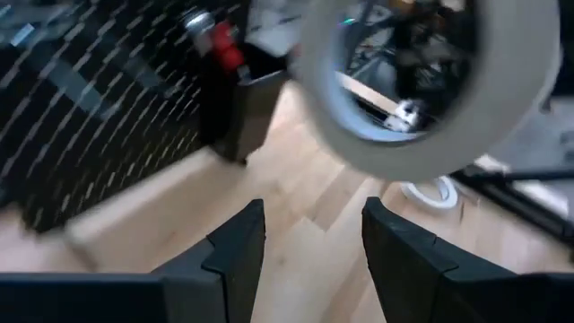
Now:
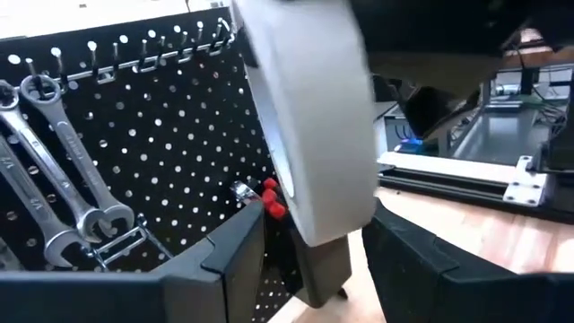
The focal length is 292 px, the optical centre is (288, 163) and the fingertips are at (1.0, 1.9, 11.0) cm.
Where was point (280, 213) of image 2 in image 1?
[232, 65]
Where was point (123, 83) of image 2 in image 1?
out of view
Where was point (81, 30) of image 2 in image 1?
out of view
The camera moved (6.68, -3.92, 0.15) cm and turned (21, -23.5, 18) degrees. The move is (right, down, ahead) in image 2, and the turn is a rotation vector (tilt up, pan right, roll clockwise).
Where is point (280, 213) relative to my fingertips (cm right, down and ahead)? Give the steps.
Match in image 1: (232, 65)
Lens distortion: small
Corrected for the turn = (232, 65) rotated by (-21, 23.5, -18) degrees = (343, 178)
Disparity in x = 343 - 280 = 63 px
Pixels from centre = 343 - 288 = 55 px
Depth = (focal length * move right - pixels from centre * move ahead) / disparity = (292 * 6.68 - 55 * 0.15) / 63 = (1950.56 - 8.25) / 63 = 1942.31 / 63 = 30.8 cm
Right of the camera = (x - centre x) * depth / focal length = (280 - 288) * 30.8 / 292 = -0.8 cm
Down from the camera = (y - centre y) * depth / focal length = (213 - 163) * 30.8 / 292 = 5.3 cm
Offset = (right, down, depth) - fingertips = (-0.8, 5.3, 30.8) - (1.0, 1.9, 11.0) = (-1.8, 3.4, 19.8) cm
Between the fingers? no
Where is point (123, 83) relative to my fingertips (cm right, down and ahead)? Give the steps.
Match in image 1: out of view, so can't triangulate
Estimated depth ≈ 25.0 cm
Right of the camera ≈ -14.4 cm
Down from the camera ≈ -6.9 cm
Offset = (right, down, depth) - fingertips = (-14.4, -6.9, 25.0) - (1.0, 1.9, 11.0) = (-15.4, -8.8, 14.0) cm
Between the fingers? no
